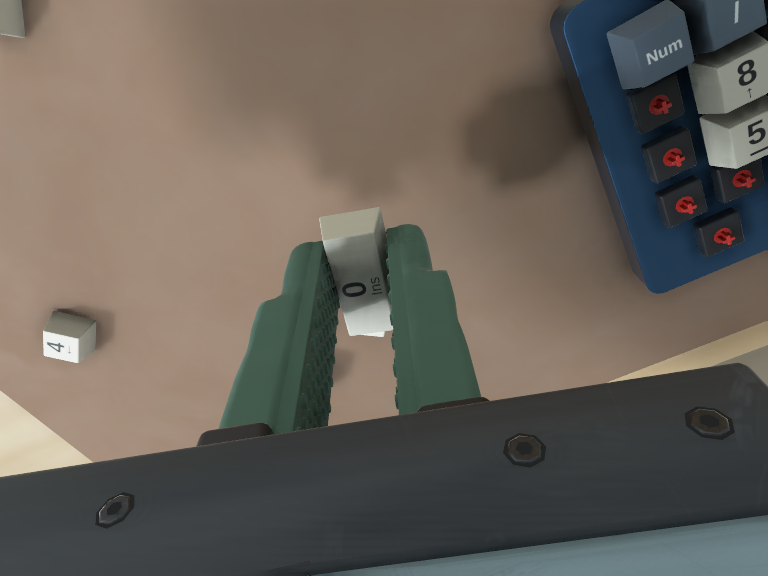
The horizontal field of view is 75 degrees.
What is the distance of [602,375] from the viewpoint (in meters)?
0.242

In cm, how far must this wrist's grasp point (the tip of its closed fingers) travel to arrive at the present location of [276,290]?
7.4

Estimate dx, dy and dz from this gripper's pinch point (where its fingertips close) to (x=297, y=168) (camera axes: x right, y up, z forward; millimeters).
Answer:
(-26, 37, 34)

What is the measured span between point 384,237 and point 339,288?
19 millimetres

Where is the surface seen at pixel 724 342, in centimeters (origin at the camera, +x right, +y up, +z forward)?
(16.5, -2.6, 24.3)

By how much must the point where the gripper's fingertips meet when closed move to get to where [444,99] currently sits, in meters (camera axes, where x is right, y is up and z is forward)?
(0.028, 0.058, 0.023)

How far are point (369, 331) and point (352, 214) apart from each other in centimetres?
3.5

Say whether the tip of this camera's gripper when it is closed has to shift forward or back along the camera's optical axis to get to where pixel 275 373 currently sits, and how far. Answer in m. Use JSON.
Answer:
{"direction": "back", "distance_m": 0.054}

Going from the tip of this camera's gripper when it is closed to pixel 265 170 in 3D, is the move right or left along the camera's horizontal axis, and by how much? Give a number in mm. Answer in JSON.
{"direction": "left", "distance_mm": 37}

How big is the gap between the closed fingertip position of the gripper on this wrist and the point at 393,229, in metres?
0.015

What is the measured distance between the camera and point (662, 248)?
189 millimetres

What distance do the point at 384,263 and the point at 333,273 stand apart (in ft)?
0.048

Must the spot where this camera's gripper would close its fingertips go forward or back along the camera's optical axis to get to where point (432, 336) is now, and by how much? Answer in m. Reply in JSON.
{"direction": "back", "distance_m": 0.054}

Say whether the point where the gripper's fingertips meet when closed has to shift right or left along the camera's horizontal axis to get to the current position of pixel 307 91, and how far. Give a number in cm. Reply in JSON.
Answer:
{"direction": "left", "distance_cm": 2.0}

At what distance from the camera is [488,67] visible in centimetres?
17.0

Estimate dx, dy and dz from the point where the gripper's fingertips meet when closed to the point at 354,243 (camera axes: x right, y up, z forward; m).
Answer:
(-0.001, 0.004, -0.018)

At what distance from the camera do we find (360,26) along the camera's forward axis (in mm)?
163

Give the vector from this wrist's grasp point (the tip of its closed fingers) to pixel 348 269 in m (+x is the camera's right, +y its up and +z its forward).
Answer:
(-0.003, -0.003, -0.013)

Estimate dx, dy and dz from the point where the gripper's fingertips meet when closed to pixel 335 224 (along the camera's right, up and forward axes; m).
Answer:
(-0.007, 0.010, -0.013)

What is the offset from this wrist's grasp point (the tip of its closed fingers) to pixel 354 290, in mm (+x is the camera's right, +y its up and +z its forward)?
(-2, -9, -9)
